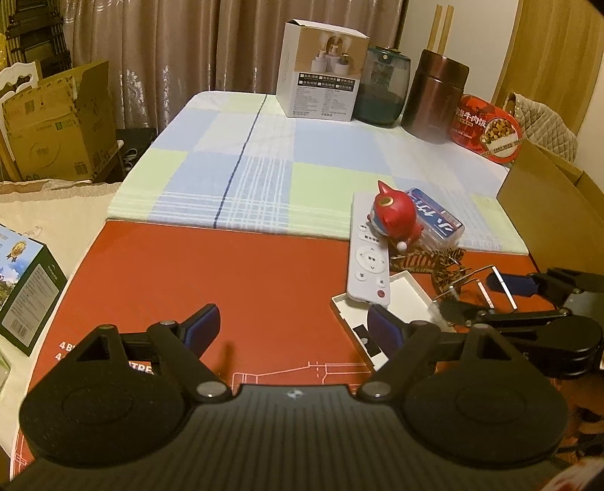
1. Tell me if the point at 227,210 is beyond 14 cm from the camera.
yep
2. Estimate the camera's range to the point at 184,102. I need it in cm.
around 132.1 cm
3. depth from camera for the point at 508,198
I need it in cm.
around 37.6 cm
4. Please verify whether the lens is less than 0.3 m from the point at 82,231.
nope
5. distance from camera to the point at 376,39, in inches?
around 44.6 in
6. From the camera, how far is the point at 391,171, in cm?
around 40.5 cm
